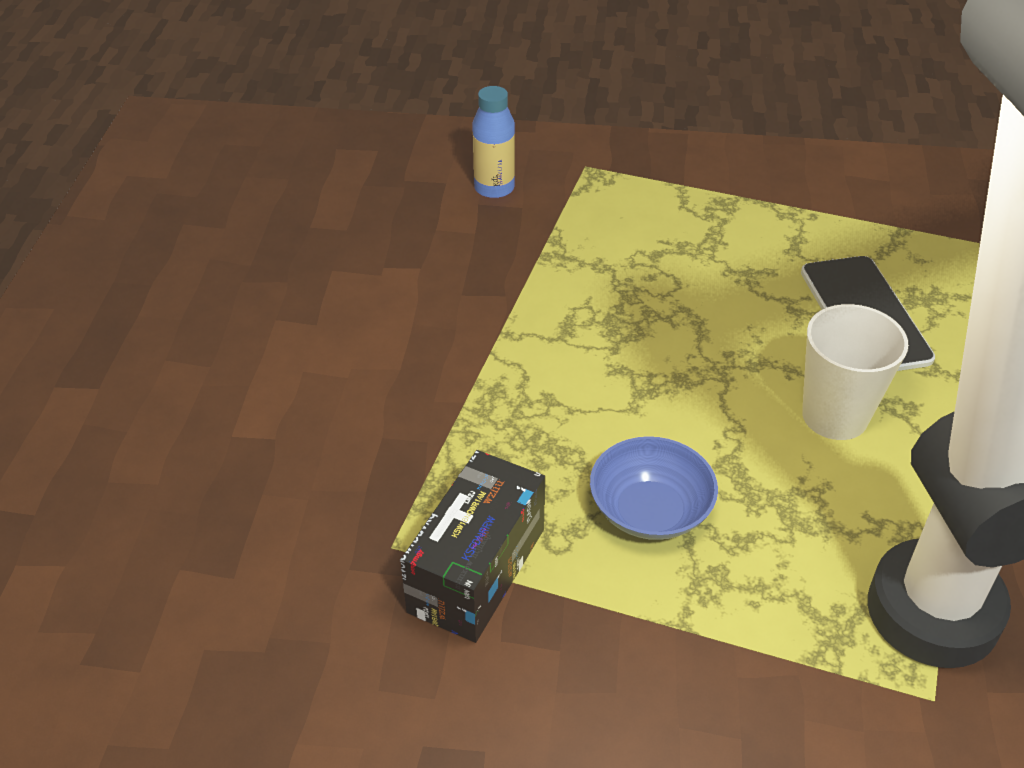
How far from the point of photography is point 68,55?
109.28 inches

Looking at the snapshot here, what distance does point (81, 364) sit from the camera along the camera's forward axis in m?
1.094

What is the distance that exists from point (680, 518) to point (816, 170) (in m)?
0.531

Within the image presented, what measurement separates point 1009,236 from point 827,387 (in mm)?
381

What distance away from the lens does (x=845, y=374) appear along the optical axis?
37.69 inches

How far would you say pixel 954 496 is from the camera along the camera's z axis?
770mm

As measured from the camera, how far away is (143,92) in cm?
266.2

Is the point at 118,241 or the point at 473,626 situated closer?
the point at 473,626

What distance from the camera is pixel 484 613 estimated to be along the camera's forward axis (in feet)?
2.878

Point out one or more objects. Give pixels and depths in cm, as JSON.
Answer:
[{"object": "bowl", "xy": [653, 487], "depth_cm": 98.4}, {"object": "box", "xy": [474, 545], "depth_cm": 86.0}]

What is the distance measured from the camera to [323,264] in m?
1.195

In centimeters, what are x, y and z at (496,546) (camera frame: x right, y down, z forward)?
(-1.1, 11.9, 85.9)

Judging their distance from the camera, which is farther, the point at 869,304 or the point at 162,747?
the point at 869,304

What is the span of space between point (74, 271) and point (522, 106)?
1587 mm

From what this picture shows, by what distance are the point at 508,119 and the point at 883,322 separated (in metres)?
0.446

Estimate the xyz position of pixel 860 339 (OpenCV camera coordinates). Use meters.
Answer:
(0.302, -0.039, 1.021)

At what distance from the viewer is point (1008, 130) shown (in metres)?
0.573

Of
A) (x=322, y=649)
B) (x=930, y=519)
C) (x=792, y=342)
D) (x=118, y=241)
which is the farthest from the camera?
(x=118, y=241)
